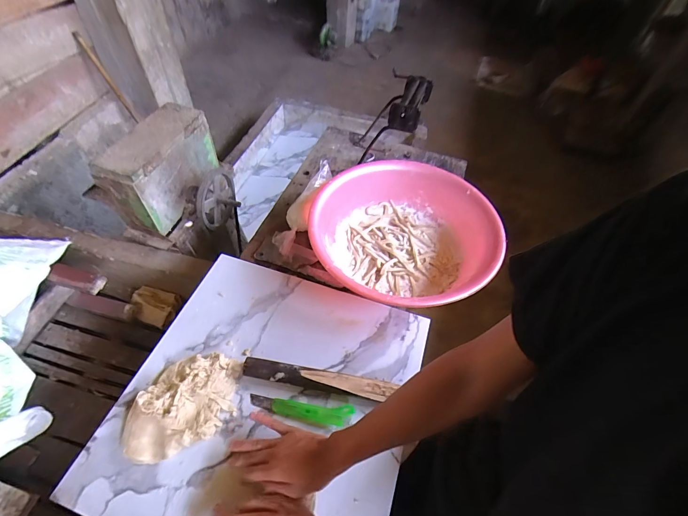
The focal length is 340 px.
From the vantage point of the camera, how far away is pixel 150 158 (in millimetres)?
929

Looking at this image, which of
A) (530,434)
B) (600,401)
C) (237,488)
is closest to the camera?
(600,401)

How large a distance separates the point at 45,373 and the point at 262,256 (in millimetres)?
792

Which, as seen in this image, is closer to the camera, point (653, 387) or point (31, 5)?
point (653, 387)

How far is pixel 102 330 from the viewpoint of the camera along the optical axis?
3.567 ft

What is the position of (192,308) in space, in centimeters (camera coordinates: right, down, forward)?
(-32.0, 10.8, 71.6)

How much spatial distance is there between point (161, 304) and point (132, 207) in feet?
1.069

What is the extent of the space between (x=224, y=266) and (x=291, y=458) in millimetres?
437

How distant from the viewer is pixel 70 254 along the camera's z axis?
1.082 metres

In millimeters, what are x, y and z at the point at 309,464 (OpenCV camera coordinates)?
(-48, 293, 482)

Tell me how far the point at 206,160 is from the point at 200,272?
398 millimetres

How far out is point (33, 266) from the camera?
90.2 centimetres

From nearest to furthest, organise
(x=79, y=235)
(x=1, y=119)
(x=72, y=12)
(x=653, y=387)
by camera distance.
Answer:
(x=653, y=387)
(x=79, y=235)
(x=1, y=119)
(x=72, y=12)

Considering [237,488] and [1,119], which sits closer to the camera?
[237,488]

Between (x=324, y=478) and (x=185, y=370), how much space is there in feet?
1.020

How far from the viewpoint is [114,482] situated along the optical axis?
1.732ft

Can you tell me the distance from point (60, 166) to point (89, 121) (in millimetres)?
274

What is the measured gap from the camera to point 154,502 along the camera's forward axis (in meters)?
0.517

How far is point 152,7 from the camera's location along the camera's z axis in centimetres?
148.0

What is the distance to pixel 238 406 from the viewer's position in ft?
1.979

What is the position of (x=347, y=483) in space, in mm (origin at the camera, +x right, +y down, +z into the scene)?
(5, 360, 541)

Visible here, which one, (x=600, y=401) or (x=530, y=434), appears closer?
(x=600, y=401)

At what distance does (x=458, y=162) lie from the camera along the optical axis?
42.07 inches
